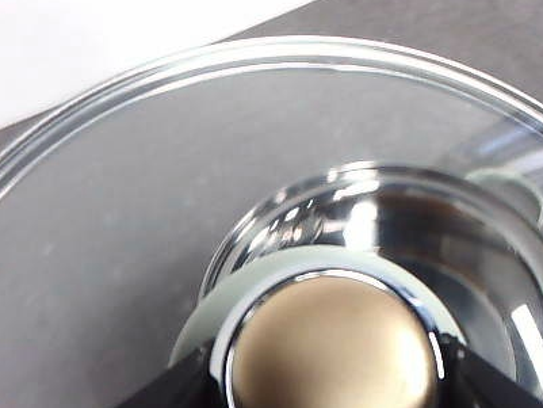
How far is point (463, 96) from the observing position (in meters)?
0.200

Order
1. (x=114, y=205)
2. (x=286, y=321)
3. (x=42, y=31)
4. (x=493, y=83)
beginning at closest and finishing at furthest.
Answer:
(x=286, y=321) < (x=493, y=83) < (x=114, y=205) < (x=42, y=31)

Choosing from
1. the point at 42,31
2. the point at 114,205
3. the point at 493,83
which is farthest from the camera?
the point at 42,31

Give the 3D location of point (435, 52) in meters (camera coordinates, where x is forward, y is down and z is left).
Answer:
(0.756, -0.188, -0.203)

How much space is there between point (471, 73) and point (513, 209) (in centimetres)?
4.6

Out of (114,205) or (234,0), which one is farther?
(234,0)

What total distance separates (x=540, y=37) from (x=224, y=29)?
0.404 m

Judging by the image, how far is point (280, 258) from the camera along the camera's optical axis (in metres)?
0.126

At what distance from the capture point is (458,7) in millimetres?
810

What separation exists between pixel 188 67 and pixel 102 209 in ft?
1.014

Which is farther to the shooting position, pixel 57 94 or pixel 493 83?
pixel 57 94

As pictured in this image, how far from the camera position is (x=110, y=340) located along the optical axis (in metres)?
0.547

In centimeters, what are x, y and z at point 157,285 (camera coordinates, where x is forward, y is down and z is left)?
(54.0, 7.0, 9.8)

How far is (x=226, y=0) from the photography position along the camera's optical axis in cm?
80.6

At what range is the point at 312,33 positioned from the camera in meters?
0.817

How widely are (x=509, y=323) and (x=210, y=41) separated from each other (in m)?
0.714

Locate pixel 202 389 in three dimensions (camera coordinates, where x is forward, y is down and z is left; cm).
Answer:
(11.3, 3.4, 1.3)

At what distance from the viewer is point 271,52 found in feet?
0.662

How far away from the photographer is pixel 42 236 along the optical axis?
0.635 metres

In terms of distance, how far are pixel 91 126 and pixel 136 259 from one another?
1.247ft

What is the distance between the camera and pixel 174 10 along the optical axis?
777 millimetres

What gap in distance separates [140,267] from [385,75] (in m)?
0.403

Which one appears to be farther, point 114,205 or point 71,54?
point 71,54
